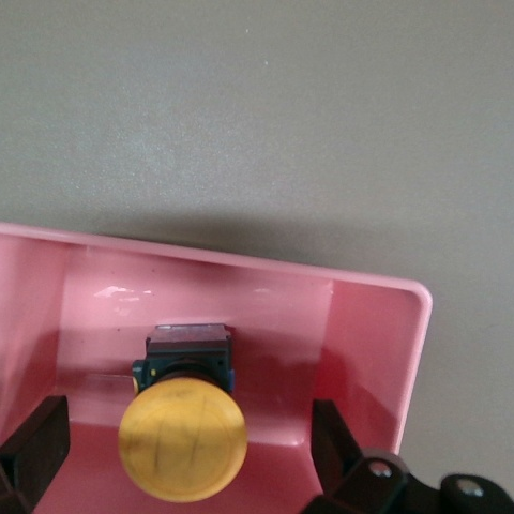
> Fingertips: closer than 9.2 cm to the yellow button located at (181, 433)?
yes
